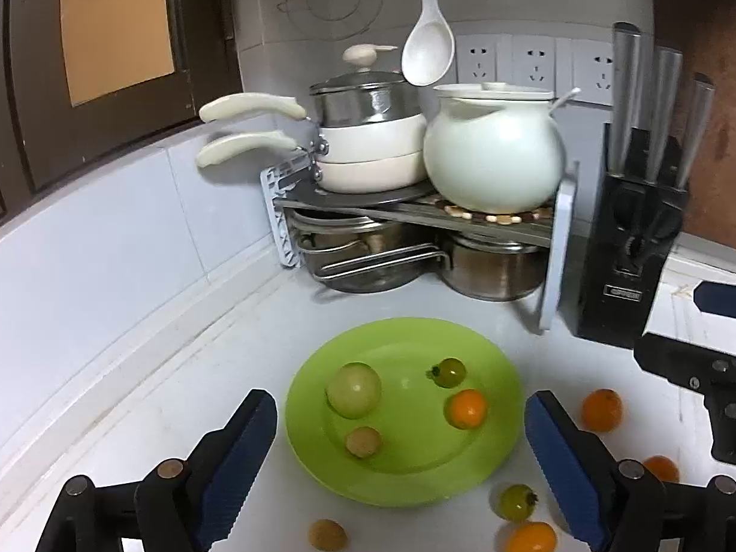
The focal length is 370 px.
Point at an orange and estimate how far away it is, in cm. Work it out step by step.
Pixel: (466, 408)
Endpoints: (446, 420), (487, 400)
Size in the image = sqrt((487 - 446)**2 + (420 - 400)**2) = 46 px
True size ~ 3.9 cm
Depth = focal length * true size / size in the image = 370 * 3.9 / 46 = 31.4 cm
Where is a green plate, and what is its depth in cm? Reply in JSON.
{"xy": [489, 369], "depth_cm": 35.3}
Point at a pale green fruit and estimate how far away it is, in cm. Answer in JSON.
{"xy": [352, 390], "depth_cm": 30.9}
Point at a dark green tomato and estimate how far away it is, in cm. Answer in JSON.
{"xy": [448, 372], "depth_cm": 34.1}
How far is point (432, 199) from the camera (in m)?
0.419
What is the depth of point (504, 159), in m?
0.317
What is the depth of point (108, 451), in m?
0.291
